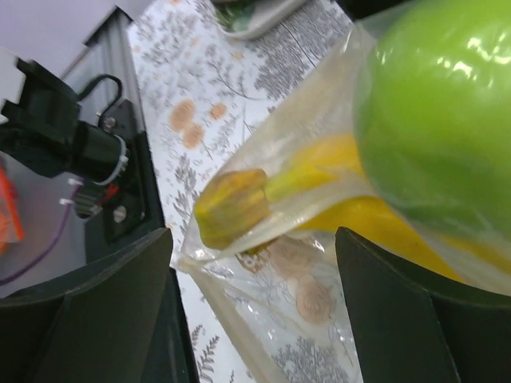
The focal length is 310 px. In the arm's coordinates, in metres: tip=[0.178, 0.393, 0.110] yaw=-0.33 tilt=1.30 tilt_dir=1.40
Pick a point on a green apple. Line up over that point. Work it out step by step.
Green apple: pixel (421, 77)
Going straight down, the gripper lands at: (321, 264)
Gap right in the picture ~ 0.080 m
Gap up in the picture ~ 0.028 m
Picture right, in the arm's axes = (cos(yaw), sin(yaw)) = (cos(-0.33), sin(-0.33)) = (0.946, -0.324)
Picture up, in the arm's axes = (-sin(yaw), cos(yaw)) = (0.324, 0.946)
Move = gap right * picture right + gap up * picture up = 0.080 * (0.946, -0.324) + 0.028 * (0.324, 0.946) = (0.085, 0.001) m
New position = tip + move = (0.178, 0.393) + (0.085, 0.001) = (0.263, 0.394) m
Distance to move = sqrt(0.085**2 + 0.001**2) = 0.085 m
Lined up already (within 0.02 m)? 0.085 >= 0.02, so no
